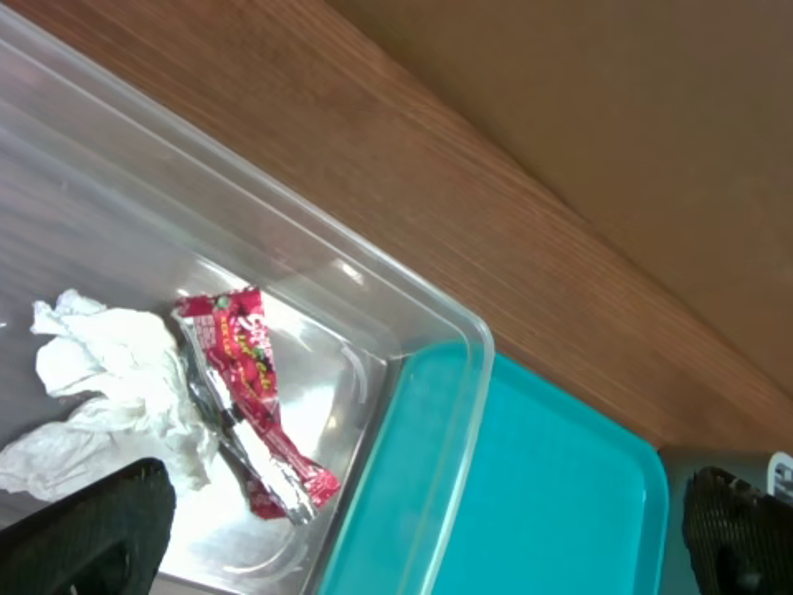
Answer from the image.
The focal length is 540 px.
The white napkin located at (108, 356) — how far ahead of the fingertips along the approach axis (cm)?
15.7 cm
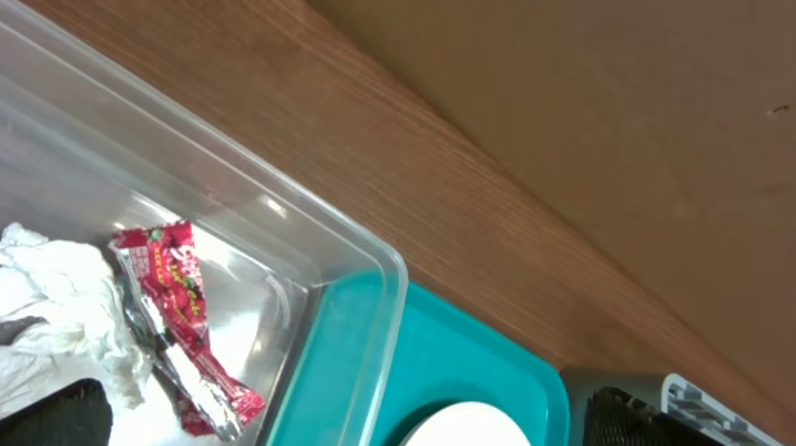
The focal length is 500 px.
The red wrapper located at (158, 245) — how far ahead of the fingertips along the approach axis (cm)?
19.0 cm
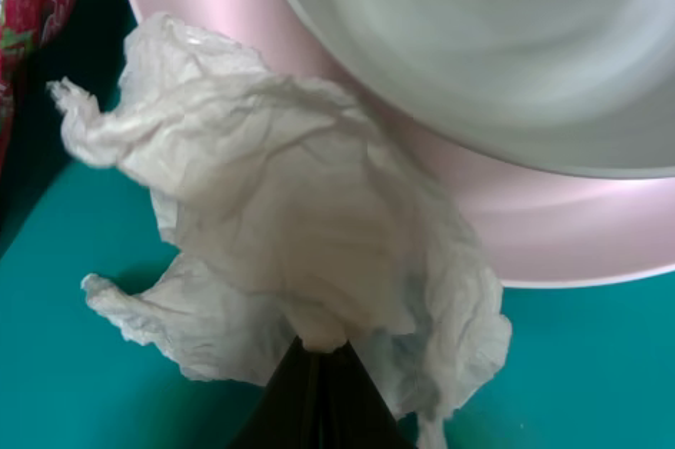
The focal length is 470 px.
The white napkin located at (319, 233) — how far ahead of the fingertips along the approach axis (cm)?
1.8 cm
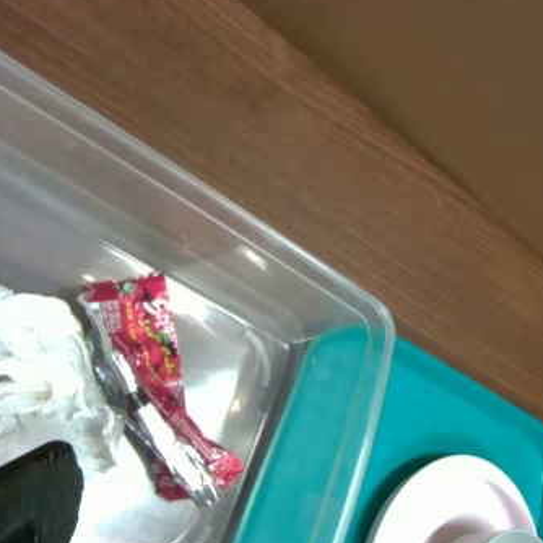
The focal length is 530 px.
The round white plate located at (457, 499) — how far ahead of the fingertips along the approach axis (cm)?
23.3 cm
